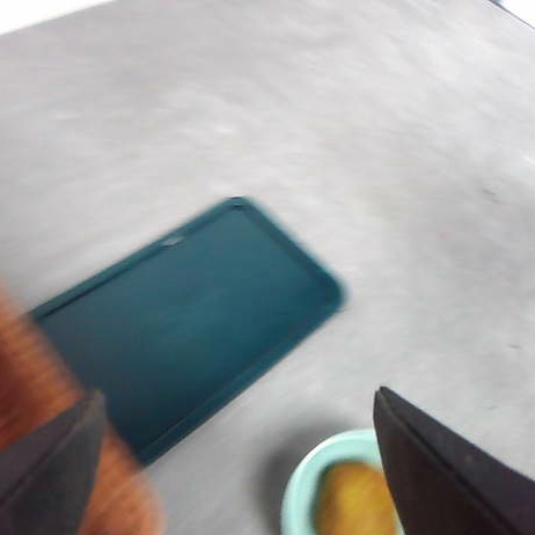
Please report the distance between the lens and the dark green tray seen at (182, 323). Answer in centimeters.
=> That's 46.4 cm.
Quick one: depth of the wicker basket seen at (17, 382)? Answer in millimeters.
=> Close to 391 mm.
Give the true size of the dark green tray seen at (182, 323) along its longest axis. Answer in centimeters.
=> About 23.6 cm, I think.
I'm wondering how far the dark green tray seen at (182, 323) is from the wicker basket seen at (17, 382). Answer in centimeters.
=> approx 14.0 cm
